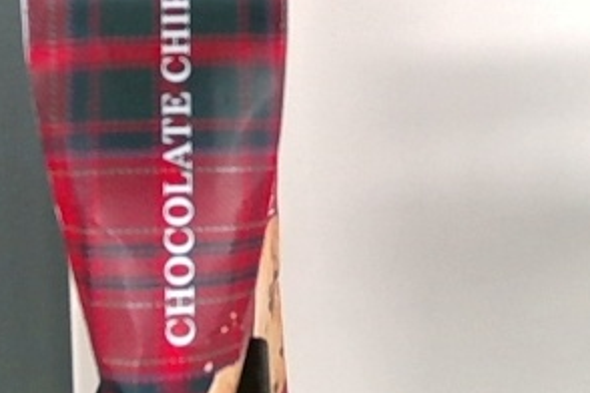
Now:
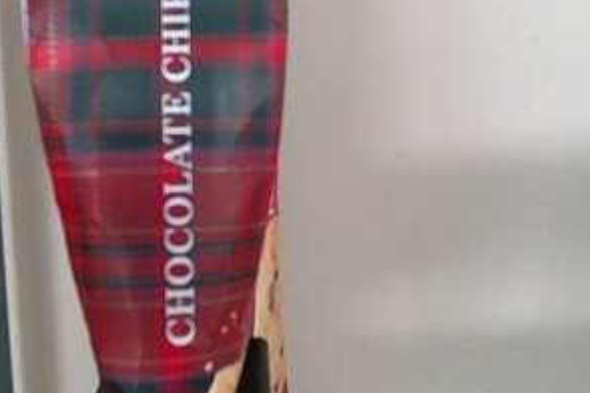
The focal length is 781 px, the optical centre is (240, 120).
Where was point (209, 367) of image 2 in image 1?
moved
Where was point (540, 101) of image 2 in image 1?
[400, 133]
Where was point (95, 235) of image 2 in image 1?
moved
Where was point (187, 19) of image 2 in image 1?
moved
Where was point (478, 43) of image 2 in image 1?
[365, 98]
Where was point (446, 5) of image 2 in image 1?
[347, 75]
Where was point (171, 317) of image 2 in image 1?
moved
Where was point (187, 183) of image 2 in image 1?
moved
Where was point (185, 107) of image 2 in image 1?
moved
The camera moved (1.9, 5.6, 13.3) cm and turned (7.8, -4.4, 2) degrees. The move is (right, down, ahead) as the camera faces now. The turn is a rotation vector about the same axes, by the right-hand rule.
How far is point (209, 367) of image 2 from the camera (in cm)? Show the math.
Same point in image 1: it moved, so can't triangulate
Estimated depth ≈ 11.4 cm
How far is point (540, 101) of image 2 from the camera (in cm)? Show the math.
Same point in image 1: (400, 133)
Lens distortion: small
With the camera's turn undone = (400, 133) rotated by (-7.8, 4.4, -2) degrees = (468, 235)
Shift in y = 235 - 101 = 134 px
Pixels from centre = 235 - 120 = 115 px
Depth = (focal length * move down - pixels from centre * move ahead) / shift = (781 * 5.6 - 115 * 13.3) / 134 = (4373.6 - 1529.5) / 134 = 2844.1 / 134 = 21.2 cm
